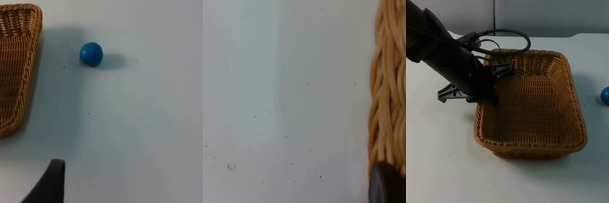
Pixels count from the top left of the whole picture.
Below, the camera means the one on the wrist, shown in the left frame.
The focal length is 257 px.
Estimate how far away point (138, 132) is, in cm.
41.2
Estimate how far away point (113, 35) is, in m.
0.536
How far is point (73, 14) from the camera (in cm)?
59.1
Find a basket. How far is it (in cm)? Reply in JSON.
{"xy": [31, 64], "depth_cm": 46.7}
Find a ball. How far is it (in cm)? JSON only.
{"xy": [91, 54], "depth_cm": 46.8}
